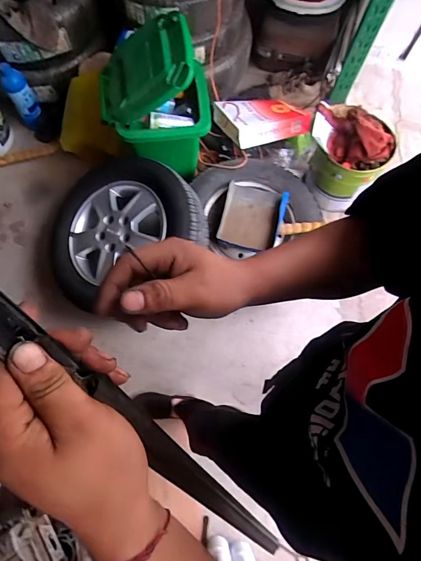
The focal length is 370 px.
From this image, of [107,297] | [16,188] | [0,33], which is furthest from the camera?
[16,188]

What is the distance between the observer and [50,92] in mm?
1760

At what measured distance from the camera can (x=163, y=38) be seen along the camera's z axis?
1245 mm

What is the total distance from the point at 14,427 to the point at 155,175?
3.865 feet

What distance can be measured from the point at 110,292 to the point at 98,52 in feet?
5.922

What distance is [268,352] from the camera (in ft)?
4.920

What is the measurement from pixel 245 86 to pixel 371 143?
0.920 meters

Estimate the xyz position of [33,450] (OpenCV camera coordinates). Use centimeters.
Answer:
(-9.2, 8.8, 19.1)

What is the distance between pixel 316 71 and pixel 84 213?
1.520 m

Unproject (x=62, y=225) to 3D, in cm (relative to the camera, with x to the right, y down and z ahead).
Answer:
(-69.7, -25.7, 171.7)

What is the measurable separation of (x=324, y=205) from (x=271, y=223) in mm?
373

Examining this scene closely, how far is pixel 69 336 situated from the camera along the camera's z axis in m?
0.242

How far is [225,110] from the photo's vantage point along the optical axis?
175.5 centimetres

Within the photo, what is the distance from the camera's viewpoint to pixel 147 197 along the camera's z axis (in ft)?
4.401

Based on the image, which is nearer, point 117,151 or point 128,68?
point 128,68

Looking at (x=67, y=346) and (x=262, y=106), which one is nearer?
(x=67, y=346)

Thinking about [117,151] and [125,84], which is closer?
[125,84]

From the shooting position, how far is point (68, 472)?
190 mm

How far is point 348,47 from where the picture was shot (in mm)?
1728

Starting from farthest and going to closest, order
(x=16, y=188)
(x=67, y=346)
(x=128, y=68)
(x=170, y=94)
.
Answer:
(x=16, y=188), (x=128, y=68), (x=170, y=94), (x=67, y=346)

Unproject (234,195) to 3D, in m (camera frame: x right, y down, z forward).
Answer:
(0.104, -0.359, 1.548)

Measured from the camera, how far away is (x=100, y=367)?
0.255 m

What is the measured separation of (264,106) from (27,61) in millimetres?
1092
